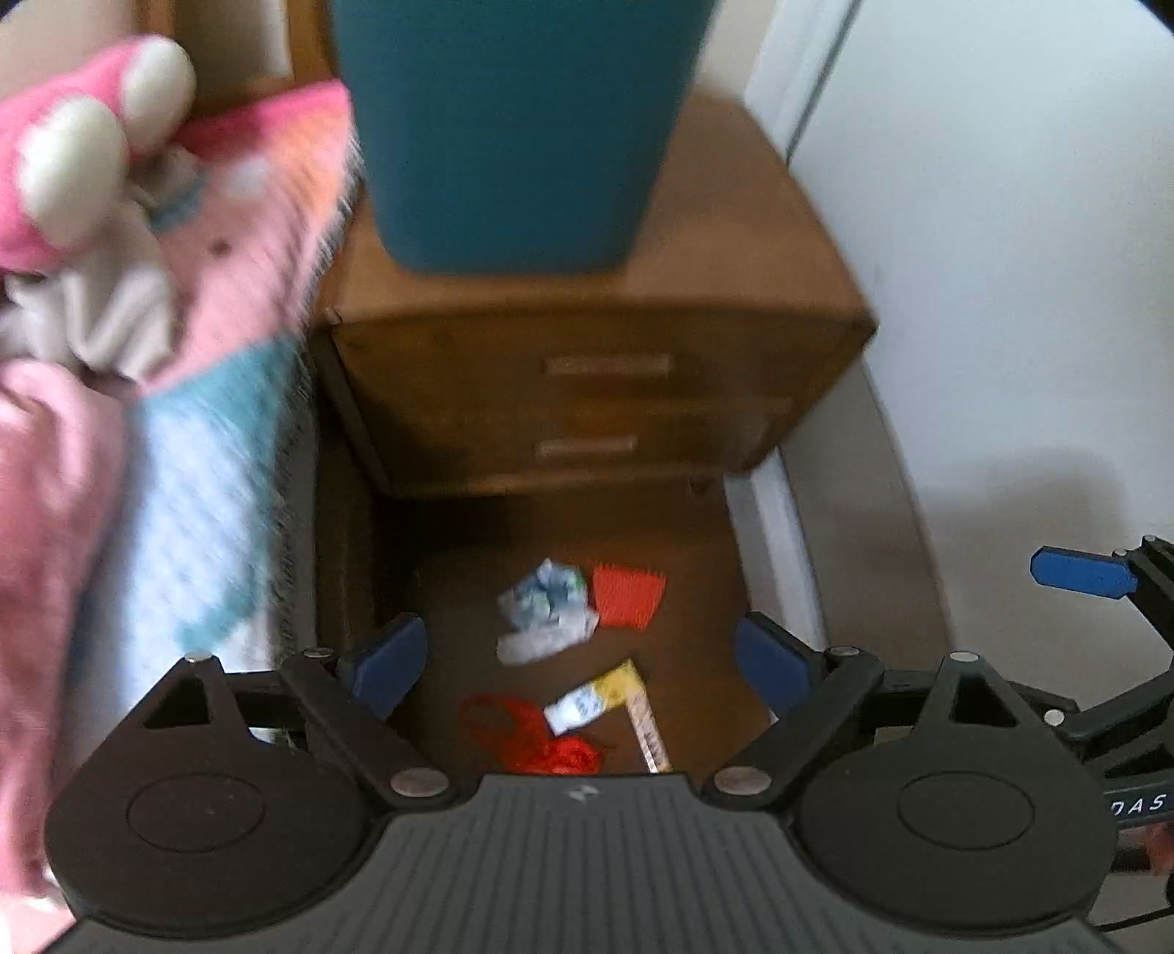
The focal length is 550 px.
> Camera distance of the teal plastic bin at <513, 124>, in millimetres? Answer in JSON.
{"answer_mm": 255}
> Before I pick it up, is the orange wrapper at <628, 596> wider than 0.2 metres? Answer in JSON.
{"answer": false}
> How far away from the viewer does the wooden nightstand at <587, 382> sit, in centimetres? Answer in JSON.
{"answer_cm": 51.1}
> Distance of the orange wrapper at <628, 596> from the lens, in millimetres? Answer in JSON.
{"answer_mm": 814}
